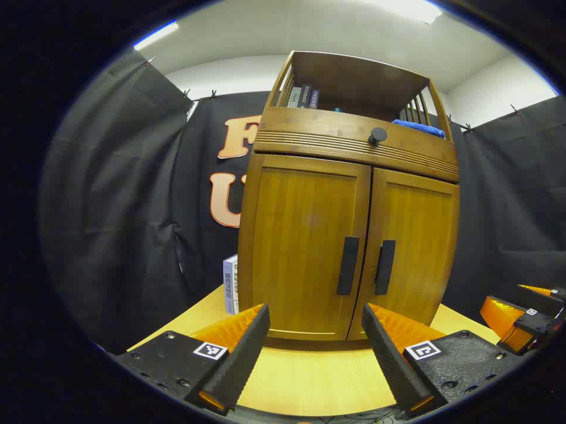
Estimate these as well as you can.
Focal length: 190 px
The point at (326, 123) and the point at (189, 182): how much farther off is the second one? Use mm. From the camera, the point at (189, 182) is more distant than the point at (326, 123) by 626 millimeters.
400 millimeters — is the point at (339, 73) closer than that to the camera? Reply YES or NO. NO
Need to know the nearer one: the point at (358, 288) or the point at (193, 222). Out of the point at (358, 288) and the point at (193, 222), closest to the camera is the point at (358, 288).
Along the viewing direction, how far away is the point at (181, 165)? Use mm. The estimated depth of the point at (181, 165) from the camera is 1033 millimeters.
